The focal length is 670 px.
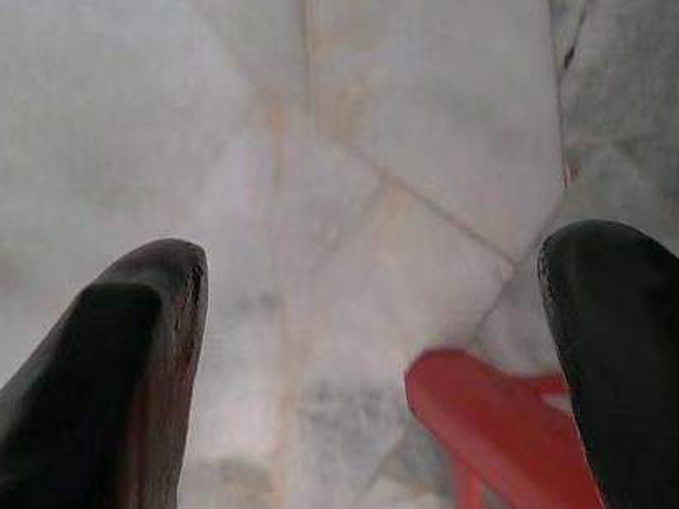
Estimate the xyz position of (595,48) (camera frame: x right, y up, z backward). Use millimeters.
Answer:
(258, 209, -692)

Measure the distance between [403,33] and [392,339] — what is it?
11.86 inches

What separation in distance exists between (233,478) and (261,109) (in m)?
0.36

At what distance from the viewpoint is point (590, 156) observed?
70.0cm

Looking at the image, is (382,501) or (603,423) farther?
(382,501)

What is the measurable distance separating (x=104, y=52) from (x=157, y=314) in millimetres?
607

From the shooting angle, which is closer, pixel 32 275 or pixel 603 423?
pixel 603 423

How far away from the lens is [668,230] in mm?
723

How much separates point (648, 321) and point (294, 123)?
1.936 ft

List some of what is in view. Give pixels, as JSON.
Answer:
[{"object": "red hanger", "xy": [491, 437]}]

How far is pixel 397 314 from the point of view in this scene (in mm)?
677

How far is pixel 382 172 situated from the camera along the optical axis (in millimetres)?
664

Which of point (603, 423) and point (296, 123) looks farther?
point (296, 123)

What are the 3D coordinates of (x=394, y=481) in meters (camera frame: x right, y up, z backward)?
(0.055, -0.230, -0.689)

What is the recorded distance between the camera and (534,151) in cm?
68.9

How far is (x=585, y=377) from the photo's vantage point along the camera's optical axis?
87 mm

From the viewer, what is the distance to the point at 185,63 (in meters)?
0.62

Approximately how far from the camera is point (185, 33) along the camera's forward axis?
0.62m
